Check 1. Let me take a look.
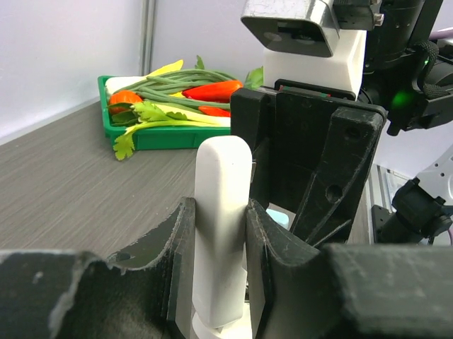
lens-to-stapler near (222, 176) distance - 11.7 cm.
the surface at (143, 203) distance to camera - 48.1 cm.
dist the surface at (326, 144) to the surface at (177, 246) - 9.9 cm.
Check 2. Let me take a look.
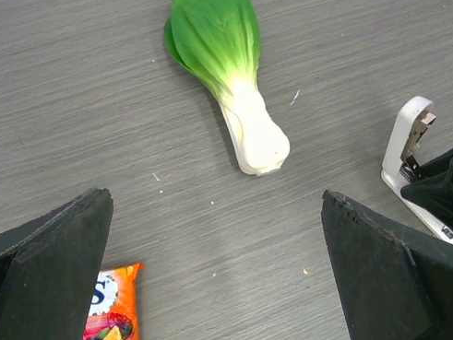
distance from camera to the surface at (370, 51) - 44.9 cm.
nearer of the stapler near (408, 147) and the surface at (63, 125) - The stapler near (408, 147).
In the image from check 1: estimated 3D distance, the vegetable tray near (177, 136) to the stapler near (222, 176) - 49.5 cm.
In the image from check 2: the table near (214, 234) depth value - 37.7 cm.
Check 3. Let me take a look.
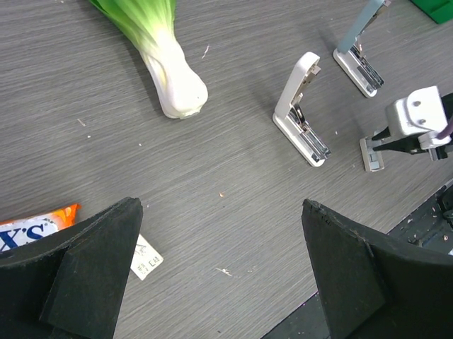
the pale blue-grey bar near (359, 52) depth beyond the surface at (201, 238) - 10.5 cm.
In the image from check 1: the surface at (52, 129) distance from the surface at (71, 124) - 4.0 cm.
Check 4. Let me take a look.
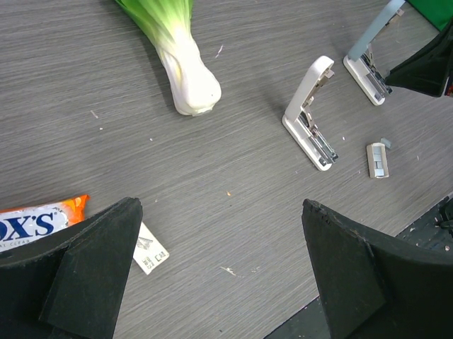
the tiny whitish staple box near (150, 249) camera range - 29.8 cm.
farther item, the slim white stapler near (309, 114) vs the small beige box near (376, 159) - The small beige box.
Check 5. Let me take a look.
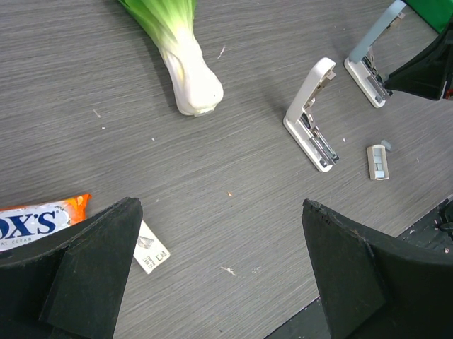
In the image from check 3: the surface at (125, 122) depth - 32.6 cm.
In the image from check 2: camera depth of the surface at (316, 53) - 44.4 cm.
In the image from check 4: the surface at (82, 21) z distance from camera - 31.7 cm.
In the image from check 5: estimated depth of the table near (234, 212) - 36.0 cm.
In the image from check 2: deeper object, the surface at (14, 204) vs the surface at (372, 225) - The surface at (14, 204).
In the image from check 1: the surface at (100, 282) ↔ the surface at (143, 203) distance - 46.2 cm.
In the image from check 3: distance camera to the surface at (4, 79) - 28.6 cm.
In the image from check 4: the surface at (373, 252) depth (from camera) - 8.0 cm.
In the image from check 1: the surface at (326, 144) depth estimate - 14.6 cm.
